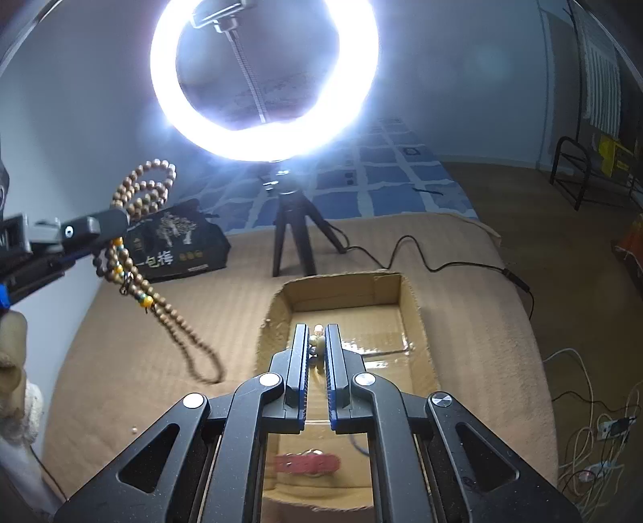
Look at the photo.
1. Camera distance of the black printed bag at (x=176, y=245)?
Depth: 42.7 cm.
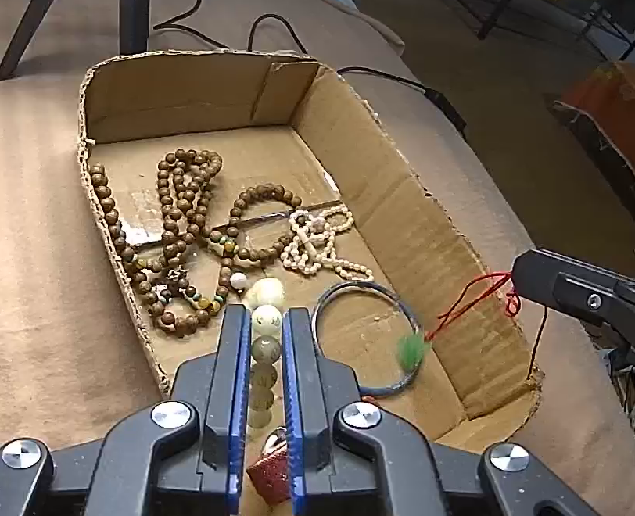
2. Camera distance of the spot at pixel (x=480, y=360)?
Depth: 25.7 cm.
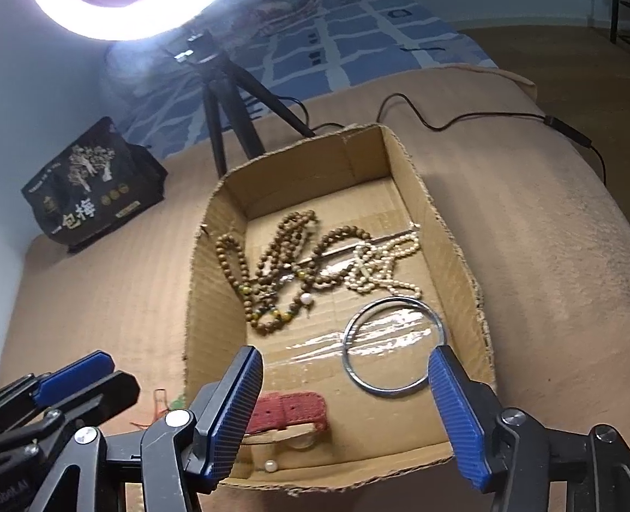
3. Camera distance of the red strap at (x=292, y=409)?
Depth: 16.1 cm.
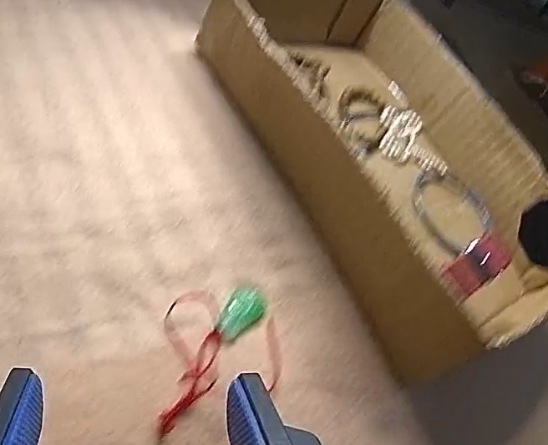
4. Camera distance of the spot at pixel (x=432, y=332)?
Depth: 22.1 cm.
